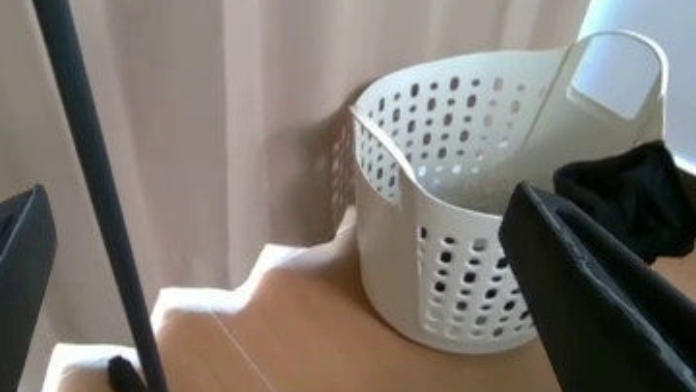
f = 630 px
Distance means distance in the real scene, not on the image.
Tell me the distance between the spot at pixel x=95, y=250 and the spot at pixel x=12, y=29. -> 12.4 inches
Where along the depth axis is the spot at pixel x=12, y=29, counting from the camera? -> 22.7 inches
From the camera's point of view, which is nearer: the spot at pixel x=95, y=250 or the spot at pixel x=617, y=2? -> The spot at pixel x=95, y=250
